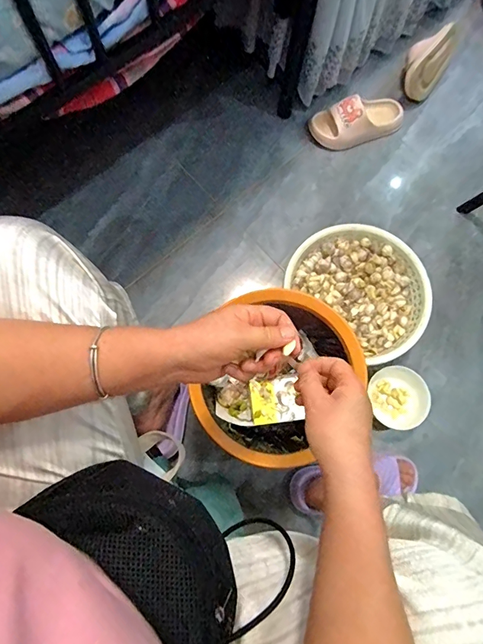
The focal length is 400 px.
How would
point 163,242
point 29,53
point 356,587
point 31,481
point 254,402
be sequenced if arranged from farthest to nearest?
point 163,242 > point 254,402 > point 29,53 > point 31,481 > point 356,587

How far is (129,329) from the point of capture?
1.219 feet

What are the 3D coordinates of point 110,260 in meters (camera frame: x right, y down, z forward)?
(-0.305, -0.143, 0.930)

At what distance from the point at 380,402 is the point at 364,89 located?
2.702 feet

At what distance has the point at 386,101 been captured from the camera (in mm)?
1013

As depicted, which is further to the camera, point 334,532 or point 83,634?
point 334,532

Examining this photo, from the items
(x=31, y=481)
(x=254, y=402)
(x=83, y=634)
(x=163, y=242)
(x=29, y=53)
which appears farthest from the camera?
(x=163, y=242)

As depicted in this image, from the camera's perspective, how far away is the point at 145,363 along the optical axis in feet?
1.17

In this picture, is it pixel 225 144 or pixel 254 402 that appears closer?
pixel 254 402

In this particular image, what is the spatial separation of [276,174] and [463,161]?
0.47 meters

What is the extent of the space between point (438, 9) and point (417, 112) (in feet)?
1.03

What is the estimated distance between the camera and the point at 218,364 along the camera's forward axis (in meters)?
0.37

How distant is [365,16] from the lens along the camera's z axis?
0.87 m

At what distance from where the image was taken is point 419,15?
1.04m

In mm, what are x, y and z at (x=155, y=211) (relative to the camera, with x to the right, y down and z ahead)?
(-207, -267, 959)

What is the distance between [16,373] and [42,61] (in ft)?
1.34

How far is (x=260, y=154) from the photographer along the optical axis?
1.01 meters

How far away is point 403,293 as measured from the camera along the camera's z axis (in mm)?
844

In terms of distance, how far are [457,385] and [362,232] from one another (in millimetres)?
380

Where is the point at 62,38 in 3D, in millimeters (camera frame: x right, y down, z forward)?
(-226, -357, 503)

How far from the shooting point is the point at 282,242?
0.94 metres

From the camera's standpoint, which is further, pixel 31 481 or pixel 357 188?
pixel 357 188

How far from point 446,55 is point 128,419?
1.14 m
